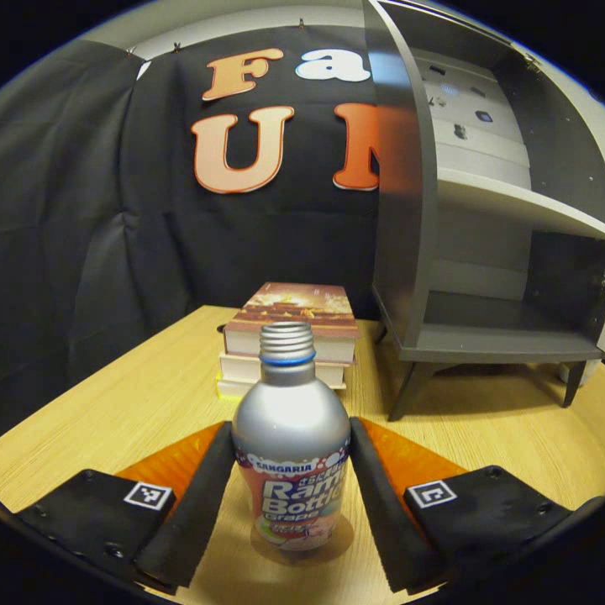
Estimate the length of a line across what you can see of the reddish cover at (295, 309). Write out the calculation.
Real size ~ 17.4 cm
Edge pixels: (242, 307), (352, 312)
Apparent size = sqrt((352 - 242)**2 + (312 - 307)**2) = 110 px
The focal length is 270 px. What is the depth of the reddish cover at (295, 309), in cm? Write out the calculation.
Distance = focal length * real size / apparent size = 270 * 17.4 / 110 = 42.7 cm
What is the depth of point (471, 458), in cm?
22.0
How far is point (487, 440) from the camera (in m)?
0.241
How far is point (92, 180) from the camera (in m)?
0.555
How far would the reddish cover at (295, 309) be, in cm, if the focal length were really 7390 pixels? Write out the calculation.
Distance = focal length * real size / apparent size = 7390 * 17.4 / 110 = 1169.0 cm
